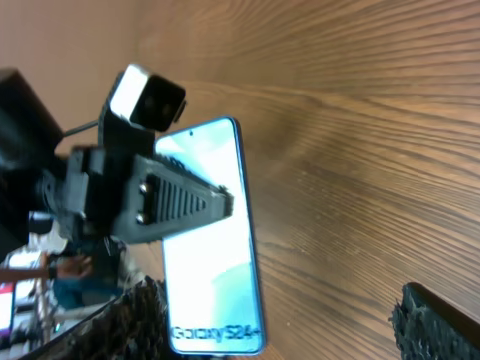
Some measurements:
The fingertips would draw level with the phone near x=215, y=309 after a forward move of 9 cm.
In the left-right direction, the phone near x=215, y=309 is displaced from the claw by 5 cm left.
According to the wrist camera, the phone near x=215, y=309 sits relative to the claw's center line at 10 cm down.
